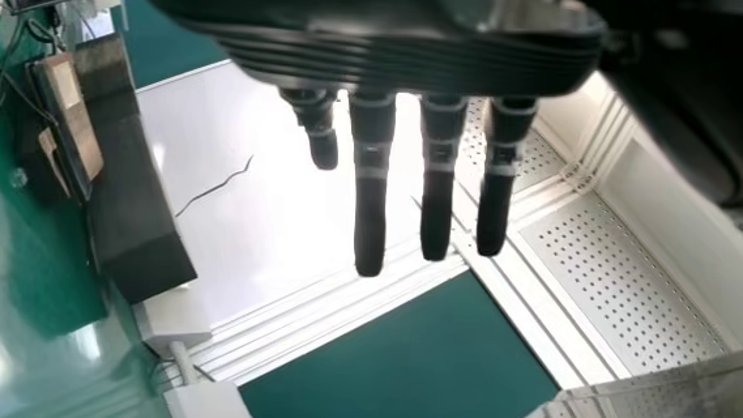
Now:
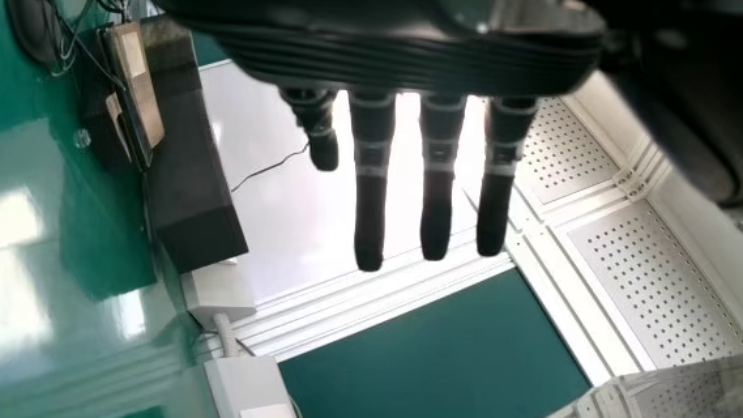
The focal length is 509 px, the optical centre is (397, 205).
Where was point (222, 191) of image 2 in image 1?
[166, 217]
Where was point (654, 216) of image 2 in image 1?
[604, 207]
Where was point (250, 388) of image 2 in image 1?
[212, 415]
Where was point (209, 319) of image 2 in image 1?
[165, 348]
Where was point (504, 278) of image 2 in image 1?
[459, 282]
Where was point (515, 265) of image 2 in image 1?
[468, 268]
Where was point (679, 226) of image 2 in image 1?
[630, 215]
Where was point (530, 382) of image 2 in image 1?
[493, 383]
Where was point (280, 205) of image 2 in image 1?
[228, 226]
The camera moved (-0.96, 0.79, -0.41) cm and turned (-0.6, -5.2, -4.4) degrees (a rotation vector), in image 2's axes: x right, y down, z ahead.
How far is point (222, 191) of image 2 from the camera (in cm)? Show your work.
Same point in image 1: (166, 217)
Lens distortion: too large to triangulate
Estimated depth ≈ 58.2 cm
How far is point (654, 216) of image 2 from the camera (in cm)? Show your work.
Same point in image 1: (604, 207)
Lens distortion: too large to triangulate
Estimated depth ≈ 99.0 cm
